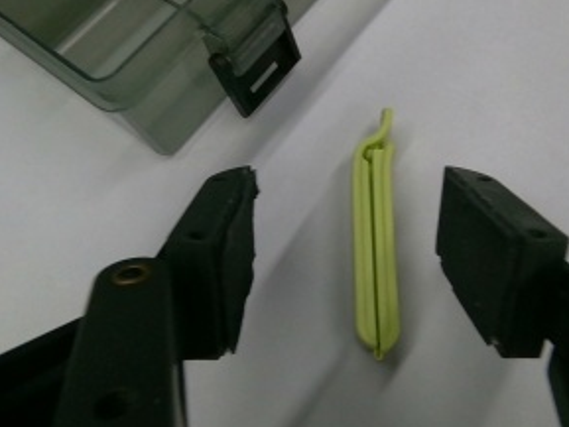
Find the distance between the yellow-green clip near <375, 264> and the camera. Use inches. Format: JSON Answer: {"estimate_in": 4.2}
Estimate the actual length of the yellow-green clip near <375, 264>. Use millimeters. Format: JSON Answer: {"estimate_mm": 58}
